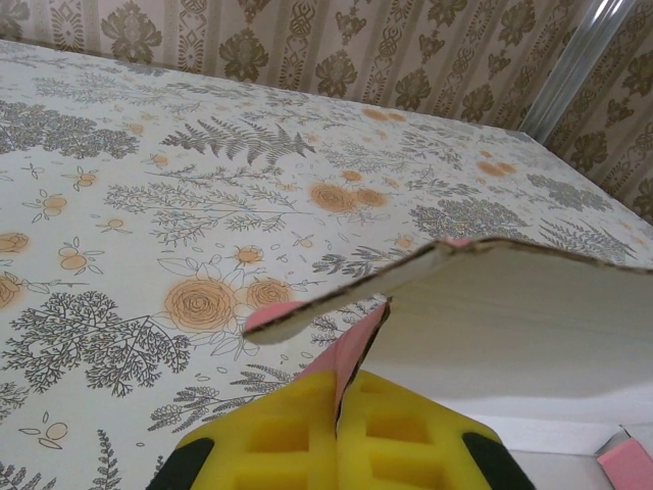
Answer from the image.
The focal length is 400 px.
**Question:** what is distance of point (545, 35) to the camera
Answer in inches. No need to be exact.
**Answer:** 26 inches

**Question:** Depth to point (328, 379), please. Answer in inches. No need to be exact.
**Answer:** 3 inches

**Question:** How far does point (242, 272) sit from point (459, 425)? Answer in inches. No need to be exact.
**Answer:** 8 inches

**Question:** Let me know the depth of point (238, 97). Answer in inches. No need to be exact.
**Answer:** 19 inches

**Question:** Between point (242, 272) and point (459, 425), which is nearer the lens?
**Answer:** point (459, 425)

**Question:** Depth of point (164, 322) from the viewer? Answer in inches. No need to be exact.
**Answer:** 9 inches

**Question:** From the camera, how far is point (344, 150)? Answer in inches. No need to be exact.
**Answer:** 18 inches

